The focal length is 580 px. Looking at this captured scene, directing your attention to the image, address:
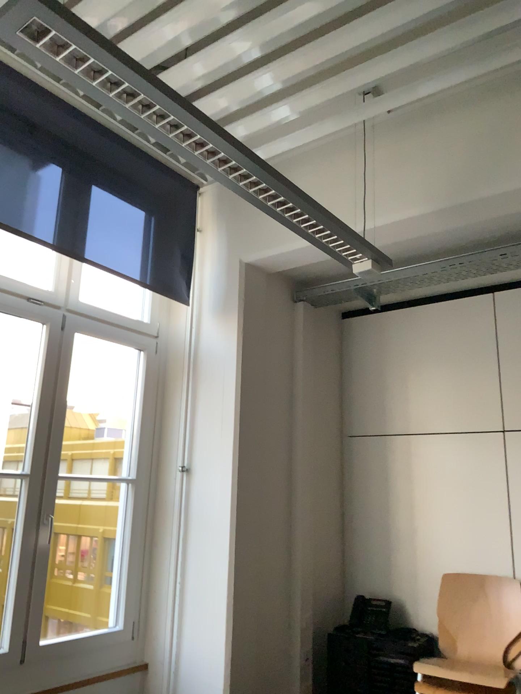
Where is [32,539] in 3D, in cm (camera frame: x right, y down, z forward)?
(-98, 87, 251)

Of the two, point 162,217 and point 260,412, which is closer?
point 260,412

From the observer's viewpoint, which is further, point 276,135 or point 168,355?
point 168,355

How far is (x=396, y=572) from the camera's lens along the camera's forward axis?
11.2ft

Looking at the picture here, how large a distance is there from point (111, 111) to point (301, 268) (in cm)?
202

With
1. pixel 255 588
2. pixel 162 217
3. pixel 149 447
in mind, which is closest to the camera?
pixel 255 588

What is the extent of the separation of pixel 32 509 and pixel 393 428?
213 centimetres

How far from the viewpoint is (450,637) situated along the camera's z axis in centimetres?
300

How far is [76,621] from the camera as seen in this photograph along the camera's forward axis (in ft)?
11.2

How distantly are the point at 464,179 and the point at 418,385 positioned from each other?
1.46 metres

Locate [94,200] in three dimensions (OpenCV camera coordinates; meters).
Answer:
(-0.94, -0.79, 3.31)

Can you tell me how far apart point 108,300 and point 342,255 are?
1519 millimetres

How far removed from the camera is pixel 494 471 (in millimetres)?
3197

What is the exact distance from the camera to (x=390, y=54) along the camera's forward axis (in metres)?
2.26

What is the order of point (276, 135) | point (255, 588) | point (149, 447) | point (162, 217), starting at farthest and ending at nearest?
point (162, 217) > point (149, 447) > point (255, 588) > point (276, 135)

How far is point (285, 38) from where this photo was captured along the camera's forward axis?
2.11 meters

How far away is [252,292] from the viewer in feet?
10.9

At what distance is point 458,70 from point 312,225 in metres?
0.88

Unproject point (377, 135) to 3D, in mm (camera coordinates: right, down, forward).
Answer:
(573, -994, 2820)

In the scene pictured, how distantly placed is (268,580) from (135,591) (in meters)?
0.70

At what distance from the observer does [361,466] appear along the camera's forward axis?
3686 millimetres

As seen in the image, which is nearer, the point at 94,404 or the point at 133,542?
the point at 133,542

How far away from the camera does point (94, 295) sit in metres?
3.13
